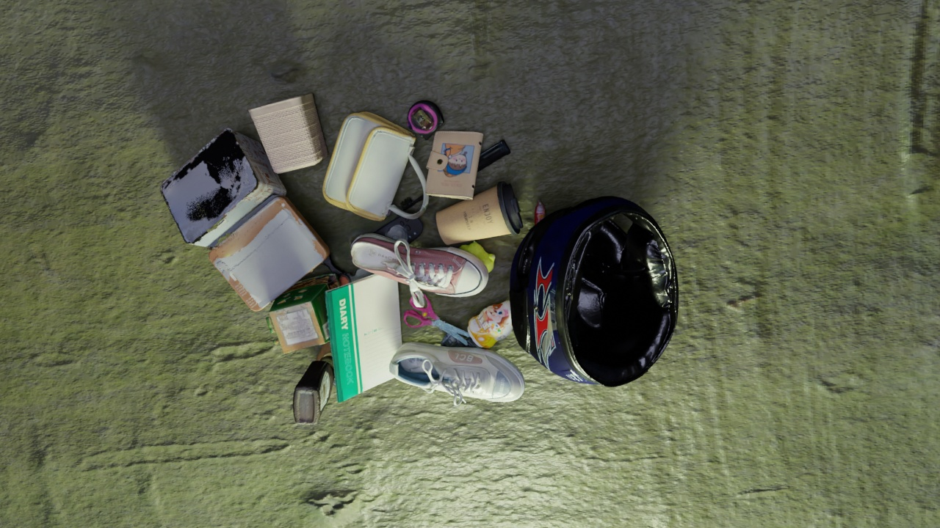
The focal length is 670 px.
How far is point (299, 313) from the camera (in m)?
1.115
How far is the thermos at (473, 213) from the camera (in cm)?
113.1
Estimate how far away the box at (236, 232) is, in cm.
113.1
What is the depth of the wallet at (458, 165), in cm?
111.8
